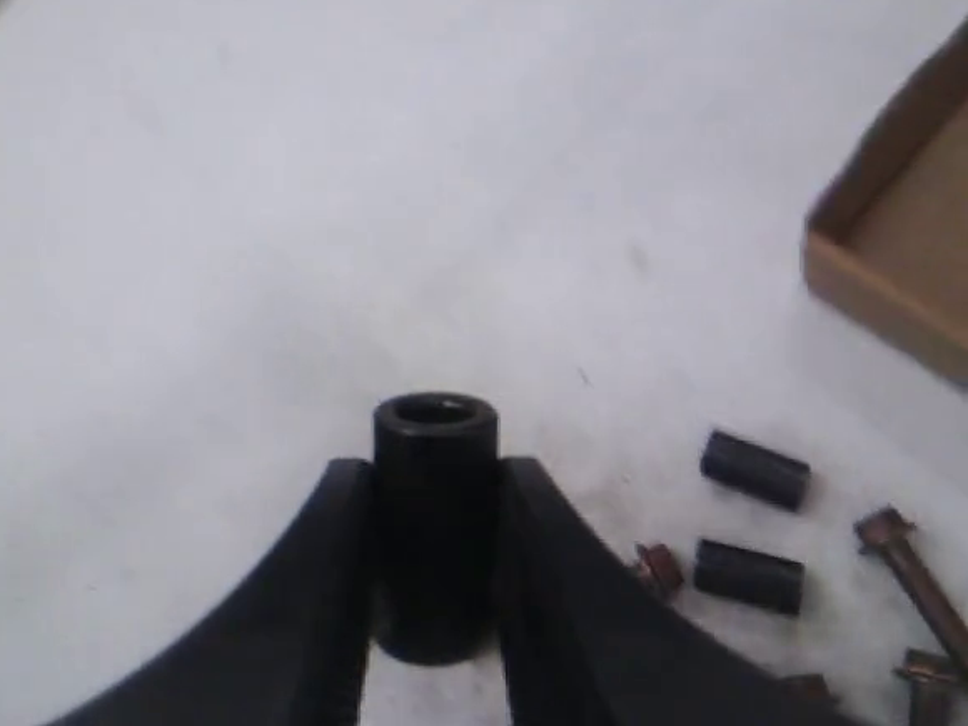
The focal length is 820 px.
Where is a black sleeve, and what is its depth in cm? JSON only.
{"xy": [434, 528], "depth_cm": 10.9}
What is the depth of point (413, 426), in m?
0.111
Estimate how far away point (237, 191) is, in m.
0.477
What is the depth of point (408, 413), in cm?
11.9
